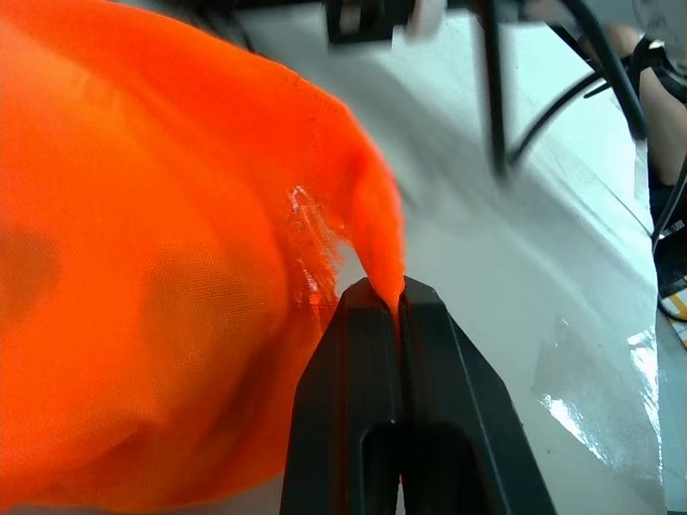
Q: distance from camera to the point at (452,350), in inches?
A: About 2.6 inches
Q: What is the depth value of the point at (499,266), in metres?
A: About 0.190 metres
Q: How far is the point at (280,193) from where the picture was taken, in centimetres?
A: About 10.9 centimetres
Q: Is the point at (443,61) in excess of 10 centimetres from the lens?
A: Yes
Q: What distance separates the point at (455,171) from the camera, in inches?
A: About 8.5 inches
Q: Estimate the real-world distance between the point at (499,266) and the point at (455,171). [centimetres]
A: About 5.7 centimetres
